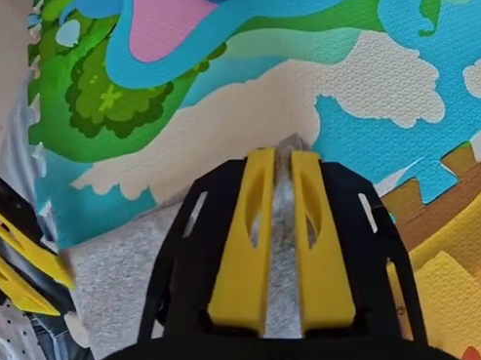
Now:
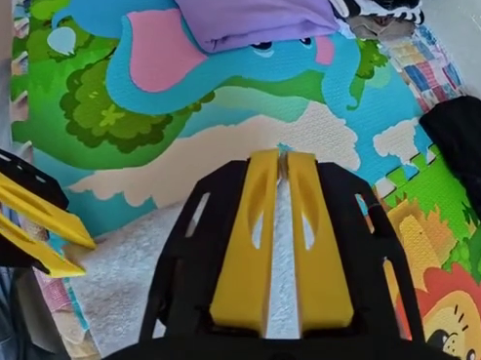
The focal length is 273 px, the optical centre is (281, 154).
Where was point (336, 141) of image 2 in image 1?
[406, 81]
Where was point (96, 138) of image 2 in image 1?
[95, 126]
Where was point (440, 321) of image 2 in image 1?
out of view
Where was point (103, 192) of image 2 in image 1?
[101, 186]
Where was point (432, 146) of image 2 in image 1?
out of view
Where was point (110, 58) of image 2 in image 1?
[110, 36]
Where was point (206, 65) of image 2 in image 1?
[216, 14]
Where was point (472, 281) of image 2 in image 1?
out of view
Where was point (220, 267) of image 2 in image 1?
on the gripper
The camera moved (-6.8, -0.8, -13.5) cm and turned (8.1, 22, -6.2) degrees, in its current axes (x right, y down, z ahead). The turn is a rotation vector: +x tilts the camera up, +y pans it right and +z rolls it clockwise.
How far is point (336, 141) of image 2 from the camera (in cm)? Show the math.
In image 1: (406, 81)
Lens distortion: too large to triangulate
Depth by eye ≈ 48.5 cm
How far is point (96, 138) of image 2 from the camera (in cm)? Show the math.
In image 1: (95, 126)
Lens distortion: too large to triangulate
Depth by eye ≈ 32.7 cm
